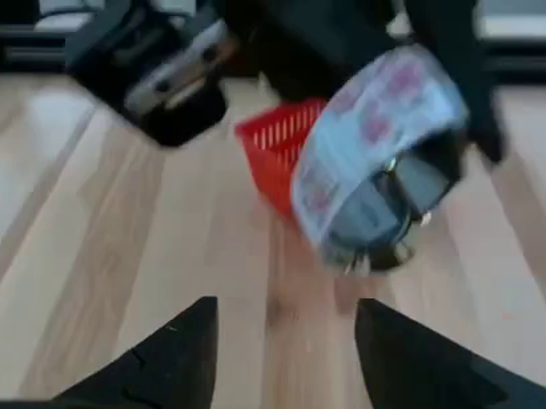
pointing line of jaws within 0.89 cm of the orange bin at pixel (271, 133)
No
How far ahead of the fingertips, along the approach axis, is the orange bin at pixel (271, 133)?
Approximately 23.6 cm
